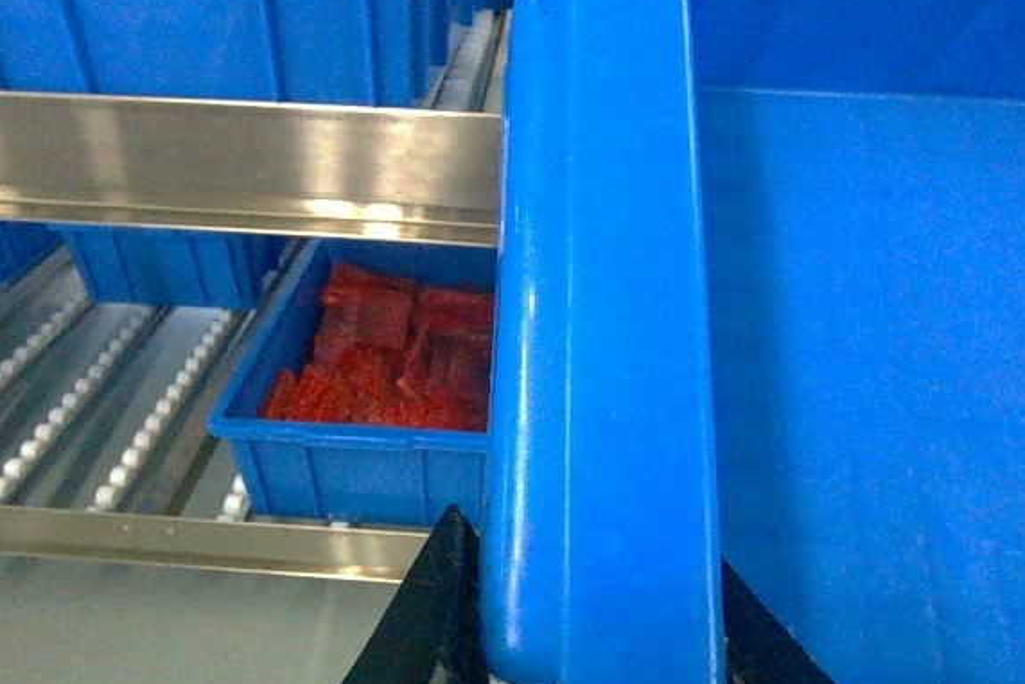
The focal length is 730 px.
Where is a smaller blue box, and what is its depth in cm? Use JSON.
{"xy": [149, 268], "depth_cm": 117.0}
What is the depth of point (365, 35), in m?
0.460
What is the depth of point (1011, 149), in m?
0.276
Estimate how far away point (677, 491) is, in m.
0.070
